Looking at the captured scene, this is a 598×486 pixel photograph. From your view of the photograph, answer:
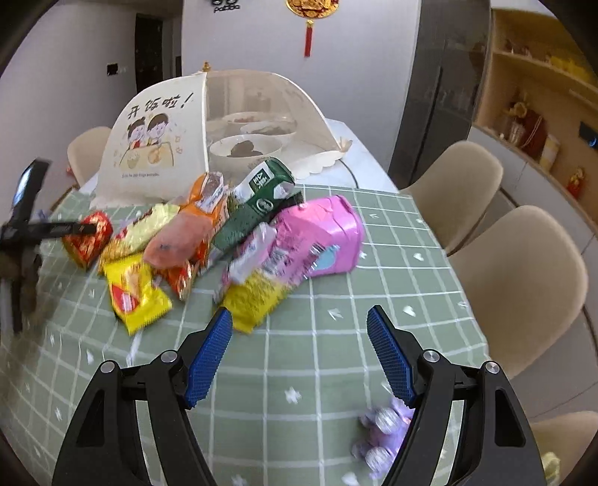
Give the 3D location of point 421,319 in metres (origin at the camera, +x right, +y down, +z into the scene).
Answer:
(0.152, 0.086, 0.252)

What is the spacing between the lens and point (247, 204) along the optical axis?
25.0cm

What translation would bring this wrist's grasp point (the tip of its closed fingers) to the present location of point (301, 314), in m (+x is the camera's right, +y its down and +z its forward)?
(0.001, 0.035, 0.122)

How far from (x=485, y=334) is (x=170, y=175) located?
0.905 meters

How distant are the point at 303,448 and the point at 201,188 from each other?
1.077 ft

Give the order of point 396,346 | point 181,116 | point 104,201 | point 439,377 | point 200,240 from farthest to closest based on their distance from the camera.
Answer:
point 104,201
point 181,116
point 200,240
point 396,346
point 439,377

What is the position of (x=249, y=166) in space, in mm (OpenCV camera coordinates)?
(-95, -158, 408)

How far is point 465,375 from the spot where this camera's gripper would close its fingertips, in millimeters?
94

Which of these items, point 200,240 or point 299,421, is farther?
point 200,240

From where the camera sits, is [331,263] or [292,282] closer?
[292,282]

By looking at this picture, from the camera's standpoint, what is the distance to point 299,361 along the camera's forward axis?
21.2 cm

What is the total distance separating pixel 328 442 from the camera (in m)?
0.155

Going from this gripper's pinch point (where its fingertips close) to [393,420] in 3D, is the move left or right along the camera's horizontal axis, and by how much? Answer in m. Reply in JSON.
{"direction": "right", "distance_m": 0.072}

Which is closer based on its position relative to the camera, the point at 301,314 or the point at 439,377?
the point at 439,377

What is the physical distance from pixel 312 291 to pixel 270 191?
12.6 cm

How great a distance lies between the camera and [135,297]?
220mm

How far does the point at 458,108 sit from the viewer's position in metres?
0.886

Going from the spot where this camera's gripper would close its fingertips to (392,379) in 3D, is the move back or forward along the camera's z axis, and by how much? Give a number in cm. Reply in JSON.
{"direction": "back", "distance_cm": 4.7}

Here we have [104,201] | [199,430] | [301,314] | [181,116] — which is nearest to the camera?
[199,430]

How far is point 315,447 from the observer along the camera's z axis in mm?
151

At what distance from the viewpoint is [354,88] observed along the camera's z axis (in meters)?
1.423

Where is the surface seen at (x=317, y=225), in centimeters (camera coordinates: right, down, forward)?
(1.8, -2.7, 23.8)

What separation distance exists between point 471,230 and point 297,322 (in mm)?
756

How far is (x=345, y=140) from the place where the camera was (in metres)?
0.553

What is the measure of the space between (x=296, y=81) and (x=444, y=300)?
176.4 cm

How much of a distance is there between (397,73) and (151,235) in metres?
1.956

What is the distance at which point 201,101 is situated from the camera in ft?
1.041
